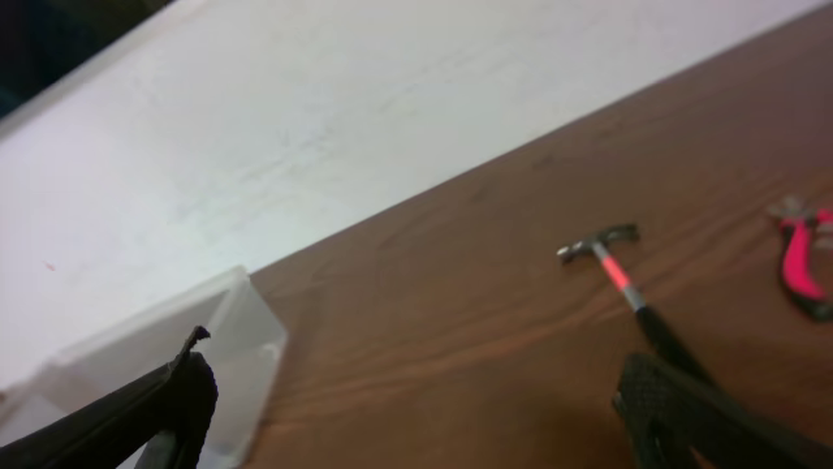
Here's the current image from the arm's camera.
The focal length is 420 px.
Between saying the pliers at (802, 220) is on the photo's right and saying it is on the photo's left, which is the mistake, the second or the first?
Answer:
the second
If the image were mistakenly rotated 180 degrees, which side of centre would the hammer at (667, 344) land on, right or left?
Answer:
left
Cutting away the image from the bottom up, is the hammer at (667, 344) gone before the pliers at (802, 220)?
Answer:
yes
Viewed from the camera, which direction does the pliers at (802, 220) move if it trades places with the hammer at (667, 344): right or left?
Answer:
left
